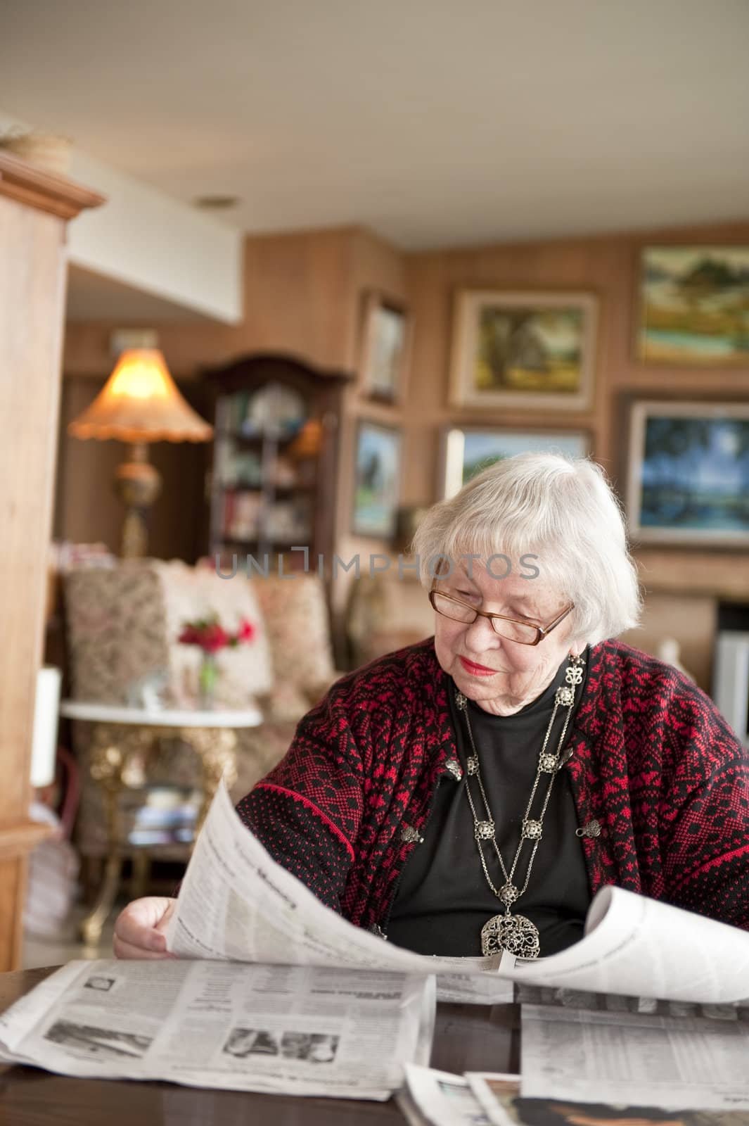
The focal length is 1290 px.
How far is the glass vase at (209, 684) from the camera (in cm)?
428.5
